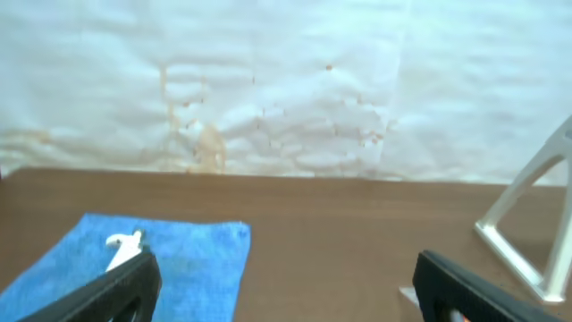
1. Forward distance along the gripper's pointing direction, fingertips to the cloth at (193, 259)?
about 24.4 cm
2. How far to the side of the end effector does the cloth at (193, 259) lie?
14.6 cm left
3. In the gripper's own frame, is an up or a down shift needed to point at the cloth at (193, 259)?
down
